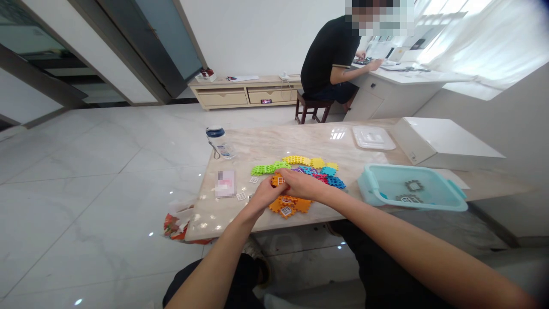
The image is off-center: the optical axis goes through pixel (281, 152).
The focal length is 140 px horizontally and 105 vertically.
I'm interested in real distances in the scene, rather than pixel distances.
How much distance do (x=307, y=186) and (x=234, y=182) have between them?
372mm

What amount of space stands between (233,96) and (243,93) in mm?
137

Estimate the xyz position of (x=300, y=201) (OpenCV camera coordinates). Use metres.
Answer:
(0.068, 0.233, 0.483)

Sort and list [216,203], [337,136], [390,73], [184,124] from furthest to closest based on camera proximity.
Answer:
[184,124] > [390,73] > [337,136] > [216,203]

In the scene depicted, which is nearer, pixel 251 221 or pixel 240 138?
pixel 251 221

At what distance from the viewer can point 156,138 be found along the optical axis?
1.469 metres

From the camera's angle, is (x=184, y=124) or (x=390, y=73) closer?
(x=390, y=73)

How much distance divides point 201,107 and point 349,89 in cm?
184.5

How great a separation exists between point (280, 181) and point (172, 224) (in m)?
0.670

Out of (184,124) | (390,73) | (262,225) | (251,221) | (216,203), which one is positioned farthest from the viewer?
(184,124)

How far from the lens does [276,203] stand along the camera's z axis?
18.94 inches

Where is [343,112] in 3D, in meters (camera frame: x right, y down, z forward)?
(0.735, -0.624, 1.613)

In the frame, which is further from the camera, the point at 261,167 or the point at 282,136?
the point at 282,136

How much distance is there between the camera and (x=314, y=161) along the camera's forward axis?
632mm

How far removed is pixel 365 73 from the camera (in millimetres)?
945

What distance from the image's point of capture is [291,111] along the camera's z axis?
1.925m

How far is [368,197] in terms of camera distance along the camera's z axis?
0.446 metres

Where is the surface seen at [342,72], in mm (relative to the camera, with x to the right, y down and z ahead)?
(418, -719, 923)

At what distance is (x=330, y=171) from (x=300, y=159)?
0.147 metres

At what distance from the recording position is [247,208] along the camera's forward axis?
312mm

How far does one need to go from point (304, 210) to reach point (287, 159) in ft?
0.930

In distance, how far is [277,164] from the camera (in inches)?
23.32

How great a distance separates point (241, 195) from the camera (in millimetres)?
516
